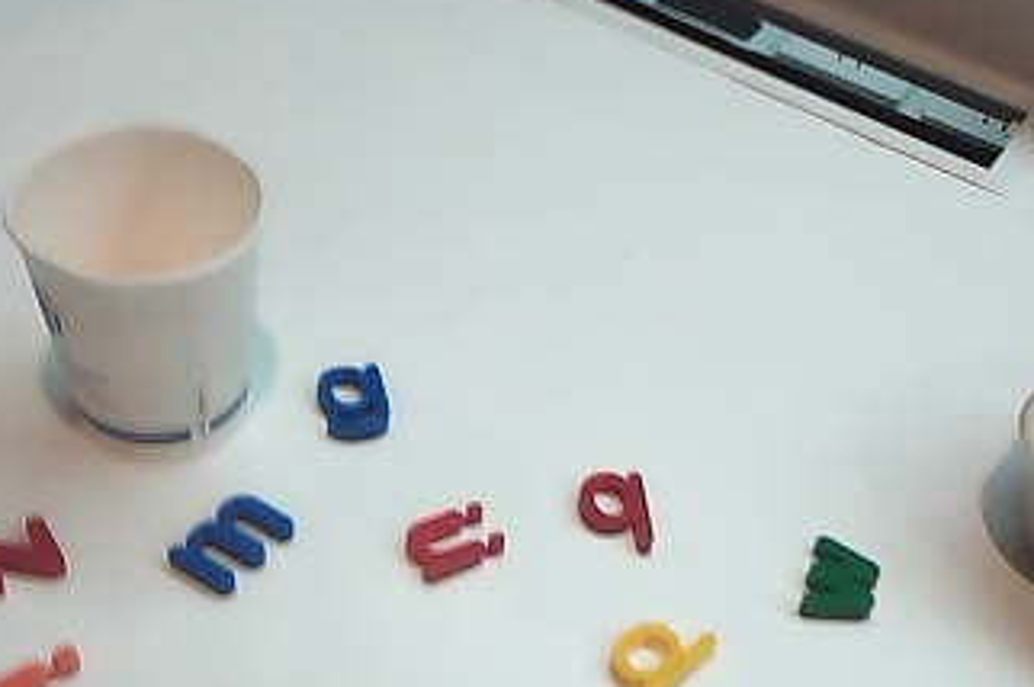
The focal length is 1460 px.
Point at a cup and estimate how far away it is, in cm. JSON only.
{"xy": [130, 223], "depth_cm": 46.6}
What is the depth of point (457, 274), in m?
0.558
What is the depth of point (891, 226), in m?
0.628
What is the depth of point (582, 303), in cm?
55.8
